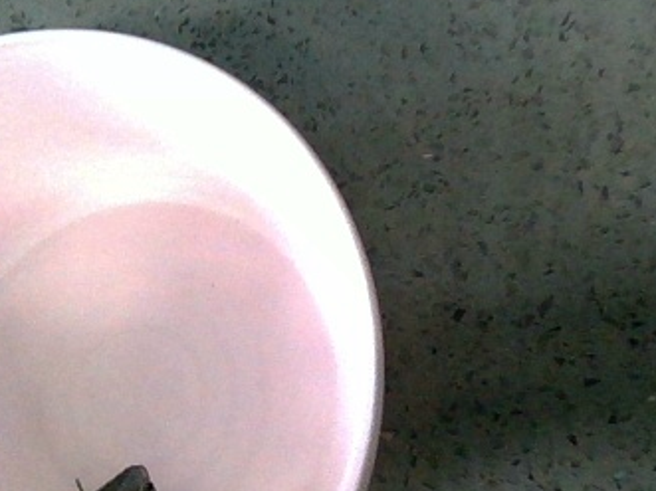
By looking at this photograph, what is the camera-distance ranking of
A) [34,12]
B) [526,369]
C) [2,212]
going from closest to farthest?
1. [526,369]
2. [2,212]
3. [34,12]

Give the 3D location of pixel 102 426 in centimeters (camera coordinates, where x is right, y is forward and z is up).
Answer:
(-4.5, 16.2, -3.7)

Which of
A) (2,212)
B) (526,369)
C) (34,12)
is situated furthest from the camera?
(34,12)

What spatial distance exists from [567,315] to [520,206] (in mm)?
24

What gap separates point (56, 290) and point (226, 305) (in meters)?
0.04

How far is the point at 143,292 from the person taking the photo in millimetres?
168

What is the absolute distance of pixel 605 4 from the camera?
16.5cm

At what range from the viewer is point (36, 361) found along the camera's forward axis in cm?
17.0

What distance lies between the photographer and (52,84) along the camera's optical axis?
0.14m

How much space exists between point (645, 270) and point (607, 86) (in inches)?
1.55

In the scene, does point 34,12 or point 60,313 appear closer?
point 60,313

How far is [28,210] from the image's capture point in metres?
0.17

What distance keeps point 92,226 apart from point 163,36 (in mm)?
46

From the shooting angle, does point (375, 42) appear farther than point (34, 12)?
No

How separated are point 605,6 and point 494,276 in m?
0.06

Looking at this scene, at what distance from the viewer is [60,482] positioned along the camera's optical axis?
16.1 centimetres

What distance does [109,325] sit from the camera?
168 mm

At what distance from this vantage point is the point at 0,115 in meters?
0.15

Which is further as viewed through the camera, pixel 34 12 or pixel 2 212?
pixel 34 12

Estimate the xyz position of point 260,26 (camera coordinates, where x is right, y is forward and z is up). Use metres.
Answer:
(-0.014, 0.181, 0.048)

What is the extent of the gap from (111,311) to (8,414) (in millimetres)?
30

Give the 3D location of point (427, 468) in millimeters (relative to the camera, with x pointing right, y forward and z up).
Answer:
(19, 147, -43)

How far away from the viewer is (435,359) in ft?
0.50
